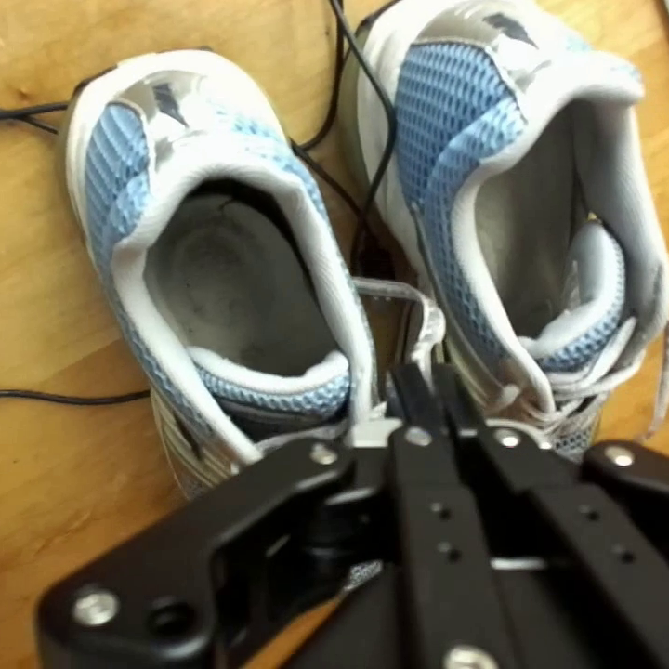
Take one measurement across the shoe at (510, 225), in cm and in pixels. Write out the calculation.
True size ≈ 9.2 cm
Endpoints: (399, 243), (652, 204)
Size in pixels = sqrt((652 - 399)^2 + (243 - 204)^2) = 256 px
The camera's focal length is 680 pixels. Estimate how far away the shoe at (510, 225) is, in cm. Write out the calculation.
Distance from the camera = focal length * true size / size in pixels = 680 * 9.2 / 256 = 24.4 cm
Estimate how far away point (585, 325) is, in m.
0.222
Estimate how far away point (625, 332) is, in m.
0.237
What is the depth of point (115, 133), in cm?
19.6
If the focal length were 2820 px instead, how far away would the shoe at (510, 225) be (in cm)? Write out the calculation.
Distance from the camera = focal length * true size / size in pixels = 2820 * 9.2 / 256 = 101.3 cm
